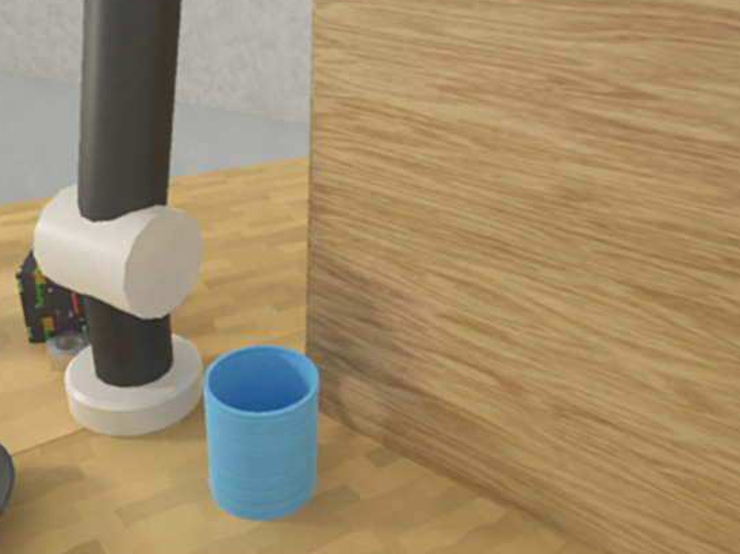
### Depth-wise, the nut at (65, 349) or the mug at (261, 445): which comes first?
mug

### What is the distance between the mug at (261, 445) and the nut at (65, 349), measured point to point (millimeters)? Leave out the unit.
299

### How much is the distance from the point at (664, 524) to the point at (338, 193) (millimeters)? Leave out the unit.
319

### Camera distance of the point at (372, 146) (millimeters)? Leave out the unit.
488

